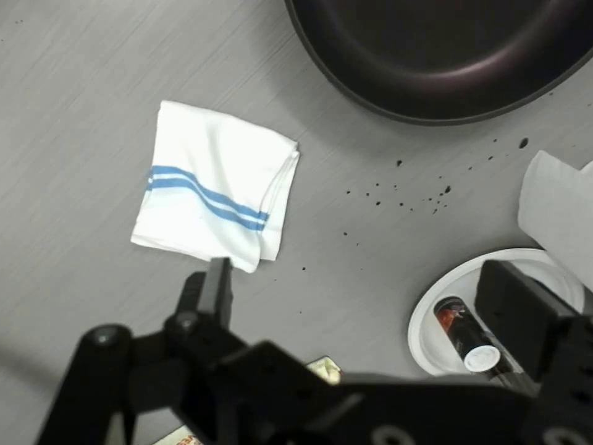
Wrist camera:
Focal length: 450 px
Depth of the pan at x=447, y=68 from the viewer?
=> 44.3cm
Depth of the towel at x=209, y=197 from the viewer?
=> 45.7cm
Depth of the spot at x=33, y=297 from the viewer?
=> 53.7cm
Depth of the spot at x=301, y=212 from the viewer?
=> 51.2cm
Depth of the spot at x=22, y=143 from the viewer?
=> 44.4cm
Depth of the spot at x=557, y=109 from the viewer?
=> 48.5cm
